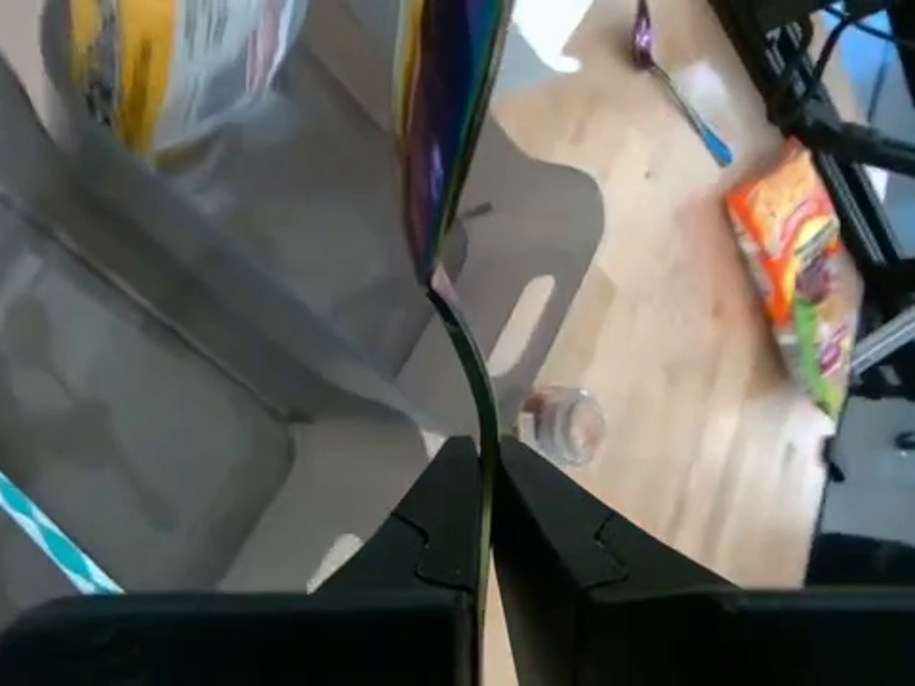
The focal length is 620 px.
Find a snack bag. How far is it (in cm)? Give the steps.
Location: (780, 206)
Edges: (769, 174), (844, 397)
Size in the image = sqrt((844 - 769)**2 + (397 - 174)**2) = 235 px
Real size ~ 20.0 cm
Depth = focal length * real size / size in the image = 620 * 20.0 / 235 = 52.8 cm
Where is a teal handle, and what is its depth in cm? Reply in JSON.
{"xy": [56, 544], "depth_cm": 21.0}
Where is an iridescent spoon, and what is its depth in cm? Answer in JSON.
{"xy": [645, 37], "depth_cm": 42.6}
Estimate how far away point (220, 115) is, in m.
0.21
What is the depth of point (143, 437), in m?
0.24
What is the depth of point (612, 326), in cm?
41.3
